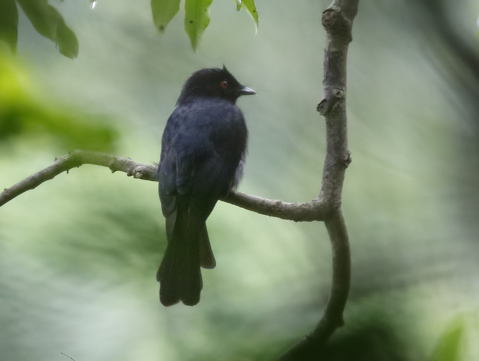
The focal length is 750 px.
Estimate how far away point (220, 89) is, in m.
0.693
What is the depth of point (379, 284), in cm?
33.0
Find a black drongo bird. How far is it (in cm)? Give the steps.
Pixel: (198, 175)
Opposite edges: (173, 303), (217, 68)
Size in the image = √((217 − 173)² + (303 − 68)²) = 239 px
True size ≈ 18.0 cm
Distance = focal length × true size ÷ size in the image = 750 × 18.0 ÷ 239 = 56.5 cm
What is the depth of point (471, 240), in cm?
33.2
